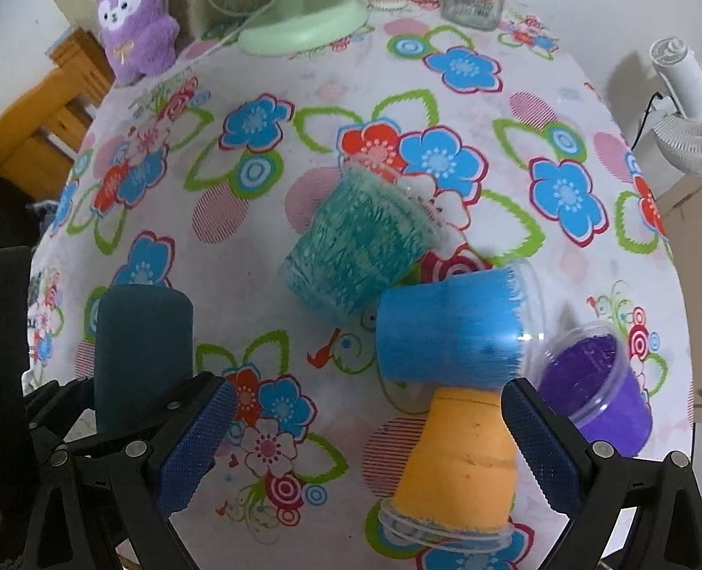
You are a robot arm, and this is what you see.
(1) Does the spot at (418, 217) lie farther from the camera than the spot at (588, 316)?
A) No B) Yes
Solution: A
(2) What's the distance to the spot at (325, 131) from the camera position?
A) 25.6 cm B) 8.2 cm C) 4.7 cm D) 14.5 cm
Solution: A
(3) Tell me the distance from the viewpoint to the spot at (449, 42).
A) 9.5 cm B) 16.4 cm C) 48.3 cm D) 28.1 cm
Solution: D
(4) From where this photo was taken, how far away is the spot at (225, 500)?
A) 18.5 cm B) 11.8 cm
Solution: A
